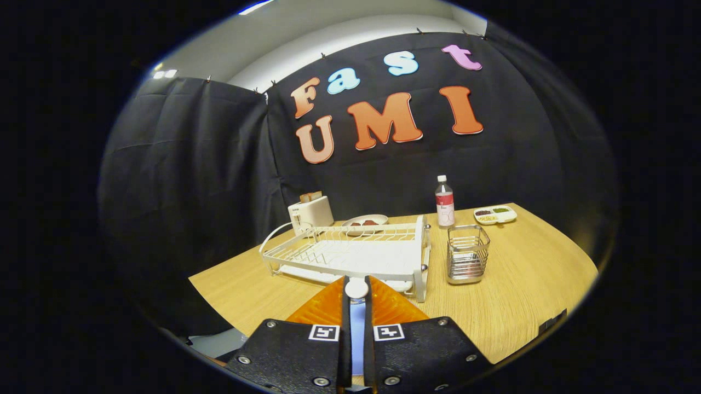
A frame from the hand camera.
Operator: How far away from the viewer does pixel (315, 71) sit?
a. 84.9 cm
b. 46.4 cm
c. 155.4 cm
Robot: a.
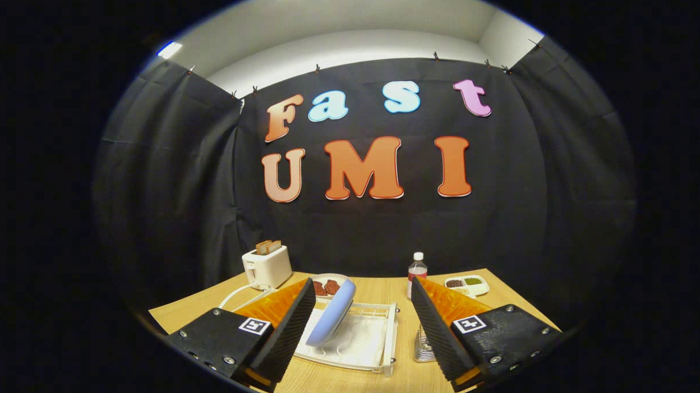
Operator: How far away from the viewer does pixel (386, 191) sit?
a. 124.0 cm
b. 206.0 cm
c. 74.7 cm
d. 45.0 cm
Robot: c.
